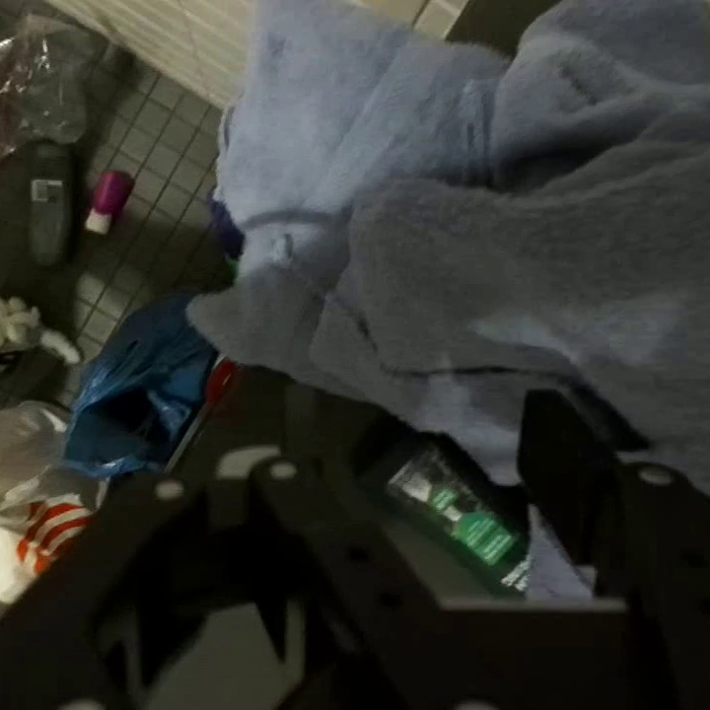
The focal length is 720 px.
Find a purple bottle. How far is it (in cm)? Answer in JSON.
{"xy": [111, 197], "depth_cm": 125.4}
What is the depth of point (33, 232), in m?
1.24
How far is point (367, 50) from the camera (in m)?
0.34
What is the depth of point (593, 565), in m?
0.14
